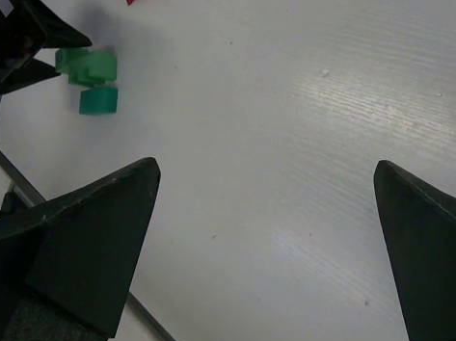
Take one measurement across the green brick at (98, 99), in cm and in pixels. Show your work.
Actual span ≈ 3.3 cm
Endpoints: (98, 87), (98, 114)
Apparent span = 114 − 87 = 27 px
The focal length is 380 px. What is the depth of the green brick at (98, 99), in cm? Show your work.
Distance from the camera = focal length × actual span / apparent span = 380 × 3.3 / 27 = 46.4 cm
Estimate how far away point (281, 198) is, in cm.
30.4
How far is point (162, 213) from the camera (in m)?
0.38
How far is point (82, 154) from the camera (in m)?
0.48
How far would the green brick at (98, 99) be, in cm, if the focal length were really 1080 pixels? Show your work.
Distance from the camera = focal length × actual span / apparent span = 1080 × 3.3 / 27 = 132.0 cm
